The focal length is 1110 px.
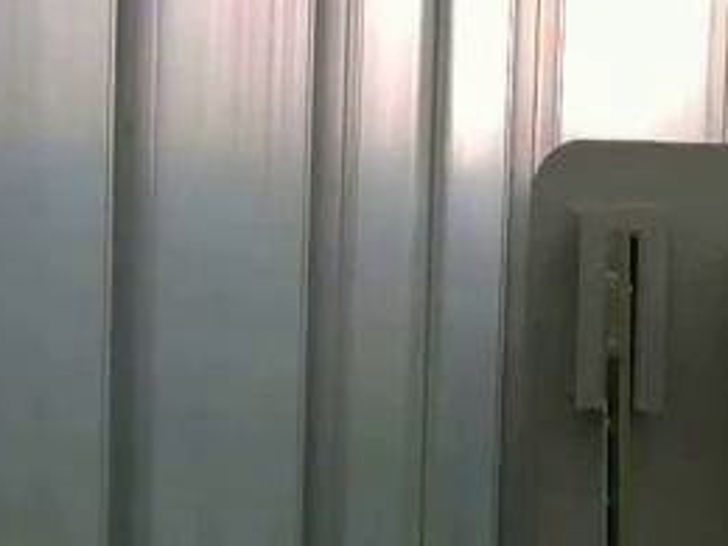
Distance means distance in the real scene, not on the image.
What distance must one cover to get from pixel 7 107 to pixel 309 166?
62 millimetres

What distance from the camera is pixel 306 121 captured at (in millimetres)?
229

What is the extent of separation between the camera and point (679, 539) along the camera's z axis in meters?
0.205

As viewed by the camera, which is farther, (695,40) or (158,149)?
(158,149)

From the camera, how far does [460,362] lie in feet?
0.728

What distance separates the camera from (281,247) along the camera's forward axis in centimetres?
22.9

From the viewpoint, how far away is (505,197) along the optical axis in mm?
221

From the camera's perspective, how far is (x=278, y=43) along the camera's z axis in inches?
9.08

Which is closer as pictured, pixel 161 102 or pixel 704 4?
pixel 704 4

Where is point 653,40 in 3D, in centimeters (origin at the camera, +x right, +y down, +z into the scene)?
(5.8, -4.6, 21.7)

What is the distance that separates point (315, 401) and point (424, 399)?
2.2 cm

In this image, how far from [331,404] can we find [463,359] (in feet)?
0.093

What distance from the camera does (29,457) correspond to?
0.237m

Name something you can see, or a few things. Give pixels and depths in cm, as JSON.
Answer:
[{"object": "slatted metal table", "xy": [93, 362], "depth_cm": 23.5}]

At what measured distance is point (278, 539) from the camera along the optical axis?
228 millimetres

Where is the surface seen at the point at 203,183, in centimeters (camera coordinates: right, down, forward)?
(-3.1, -1.8, 23.3)
